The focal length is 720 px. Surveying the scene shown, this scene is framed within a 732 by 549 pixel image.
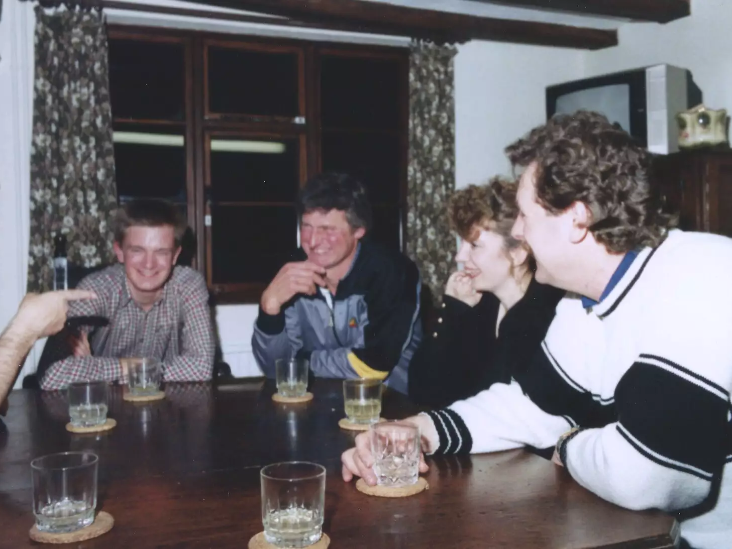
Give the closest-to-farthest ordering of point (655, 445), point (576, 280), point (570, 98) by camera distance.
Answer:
point (655, 445)
point (576, 280)
point (570, 98)

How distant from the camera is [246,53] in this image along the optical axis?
14.6 ft

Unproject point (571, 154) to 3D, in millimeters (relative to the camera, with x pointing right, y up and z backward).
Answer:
(375, 218, -1314)

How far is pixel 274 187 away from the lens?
7.17 metres

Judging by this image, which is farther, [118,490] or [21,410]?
[21,410]

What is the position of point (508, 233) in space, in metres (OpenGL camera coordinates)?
(0.44, 0.13, -2.22)

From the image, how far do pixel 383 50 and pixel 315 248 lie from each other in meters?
2.38

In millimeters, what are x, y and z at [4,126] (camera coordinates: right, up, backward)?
(-1901, 780, -3829)

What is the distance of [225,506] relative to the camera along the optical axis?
3.69 feet

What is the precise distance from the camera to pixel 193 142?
14.0 feet

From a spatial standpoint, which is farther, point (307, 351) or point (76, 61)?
point (76, 61)

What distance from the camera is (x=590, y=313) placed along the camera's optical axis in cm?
144

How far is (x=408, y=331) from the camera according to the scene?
2.70 m

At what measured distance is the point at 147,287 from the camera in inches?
106

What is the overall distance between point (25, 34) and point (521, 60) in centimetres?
312

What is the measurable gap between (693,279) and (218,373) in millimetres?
2114

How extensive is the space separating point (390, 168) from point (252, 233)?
11.7 ft

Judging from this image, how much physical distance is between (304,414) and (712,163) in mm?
2769

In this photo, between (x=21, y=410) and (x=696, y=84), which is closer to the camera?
(x=21, y=410)

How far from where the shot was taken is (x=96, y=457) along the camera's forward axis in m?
1.10

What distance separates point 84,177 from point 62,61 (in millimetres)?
623

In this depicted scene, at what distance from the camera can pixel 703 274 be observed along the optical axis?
115 centimetres

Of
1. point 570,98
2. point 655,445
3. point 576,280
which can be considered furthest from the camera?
point 570,98
